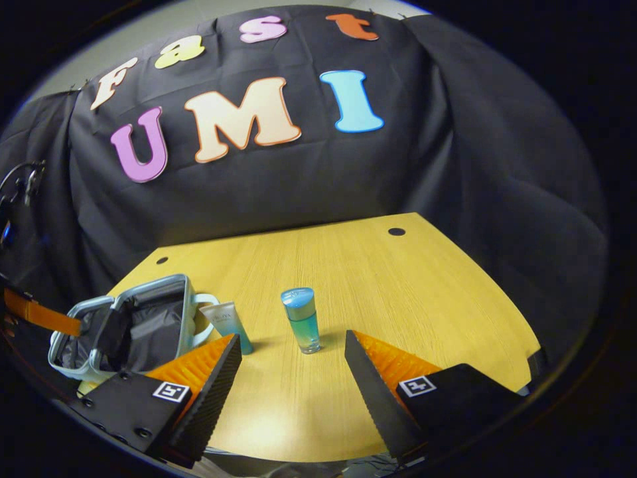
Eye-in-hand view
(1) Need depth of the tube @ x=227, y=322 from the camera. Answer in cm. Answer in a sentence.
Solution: The tube @ x=227, y=322 appears at a camera distance of 26.5 centimeters.
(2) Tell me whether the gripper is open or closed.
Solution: The gripper is open, with a wide gap between its two fingers.
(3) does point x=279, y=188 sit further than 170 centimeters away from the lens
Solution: no
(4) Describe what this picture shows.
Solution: A wide-angle view from a gripper shows a teal bottle, a tube and an open, dark-lined case on a light wooden table, with colorful letters on a black curtain behind.
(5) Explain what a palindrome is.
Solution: A palindrome is a word or phrase that reads the same forwards and backwards, such as "level".
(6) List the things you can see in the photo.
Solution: I can see a teal bottle, a tube, an open case with a dark lining, a wooden table, a black curtain with colorful letters, and two gripper fingers.
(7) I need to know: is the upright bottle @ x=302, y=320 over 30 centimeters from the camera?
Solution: no
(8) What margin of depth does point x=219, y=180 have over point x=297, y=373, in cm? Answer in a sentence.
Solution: The additional distance from the camera to point x=219, y=180, beyond point x=297, y=373, is 41.1 centimeters.
